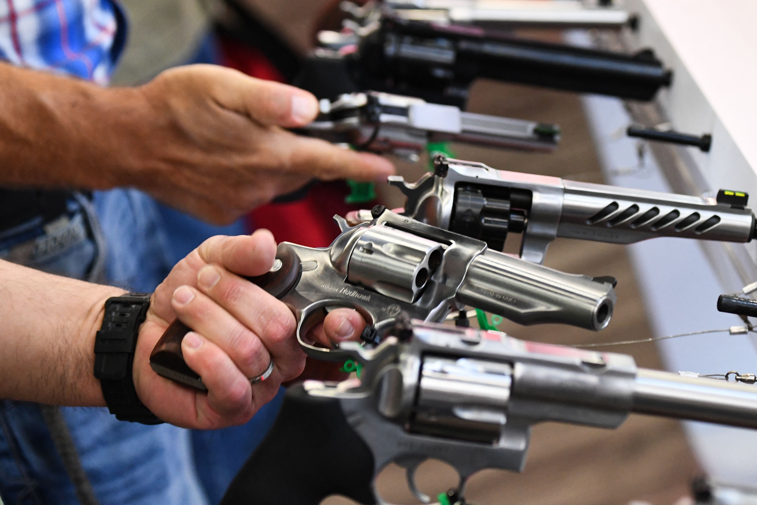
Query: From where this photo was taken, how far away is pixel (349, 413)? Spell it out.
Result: four hundred twenty millimetres
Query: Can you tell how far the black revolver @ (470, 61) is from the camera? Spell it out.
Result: seven hundred eleven millimetres
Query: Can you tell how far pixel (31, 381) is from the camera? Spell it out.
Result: four hundred ninety-six millimetres
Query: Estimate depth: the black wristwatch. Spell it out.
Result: four hundred eighty-nine millimetres
